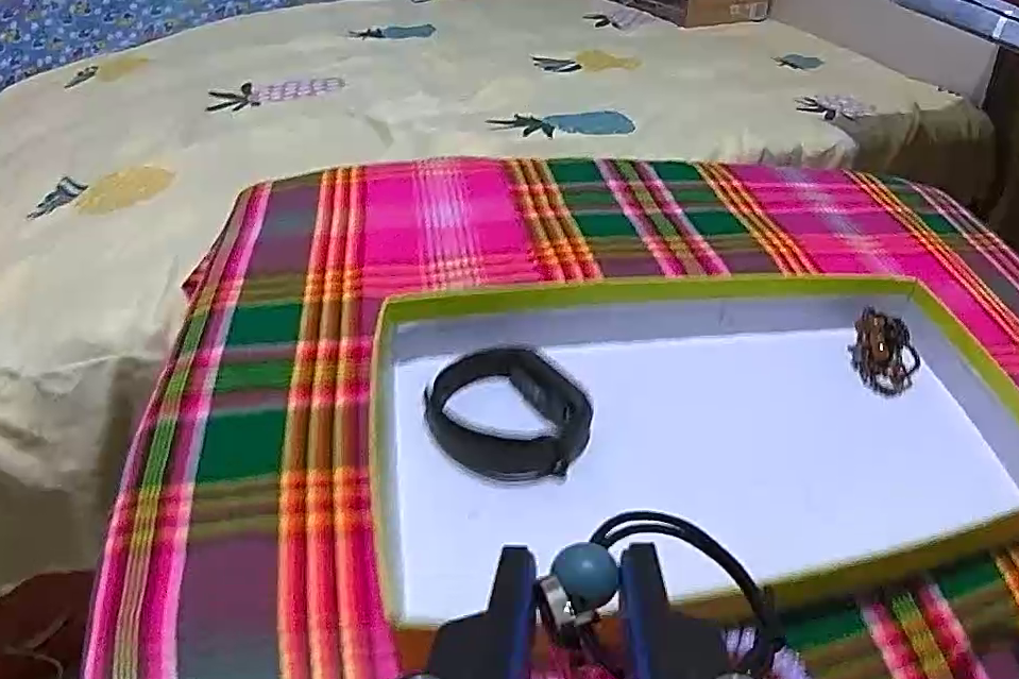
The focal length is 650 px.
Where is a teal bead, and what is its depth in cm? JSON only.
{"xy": [584, 570], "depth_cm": 11.7}
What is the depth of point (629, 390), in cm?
27.7
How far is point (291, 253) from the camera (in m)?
0.337
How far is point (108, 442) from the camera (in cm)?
39.3
